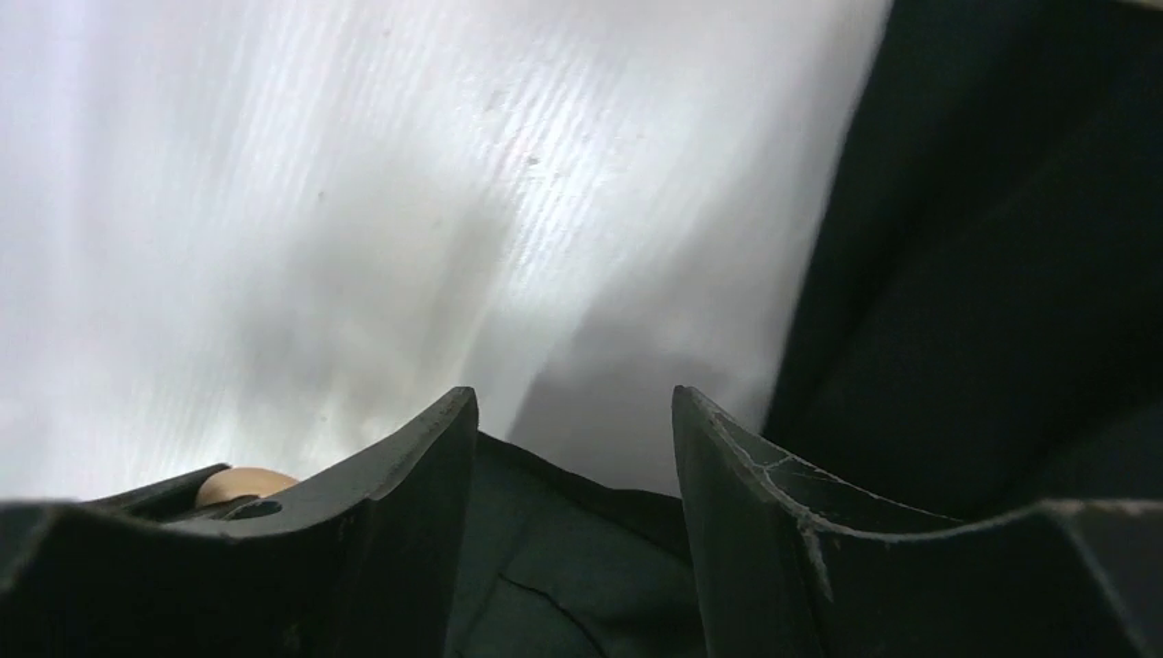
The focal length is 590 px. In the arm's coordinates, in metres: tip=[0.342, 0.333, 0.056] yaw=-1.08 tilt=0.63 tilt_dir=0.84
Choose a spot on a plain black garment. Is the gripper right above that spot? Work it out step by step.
Plain black garment: at (971, 384)
Spot straight below the gripper: (608, 340)
Offset right in the picture: about 0.102 m
Offset up in the picture: about 0.000 m
Picture right, in the arm's axes = (cos(yaw), sin(yaw)) = (cos(-1.08), sin(-1.08)) = (0.471, -0.882)
Picture up, in the arm's axes = (-sin(yaw), cos(yaw)) = (0.882, 0.471)
Move = offset right * picture right + offset up * picture up = 0.102 * (0.471, -0.882) + 0.000 * (0.882, 0.471) = (0.048, -0.090) m
Target = tip + move = (0.342, 0.333) + (0.048, -0.090) = (0.390, 0.243) m
Distance to move = sqrt(0.048^2 + (-0.090)^2) = 0.102 m
Lined up (within 0.02 m)? 0.102 >= 0.02, so no
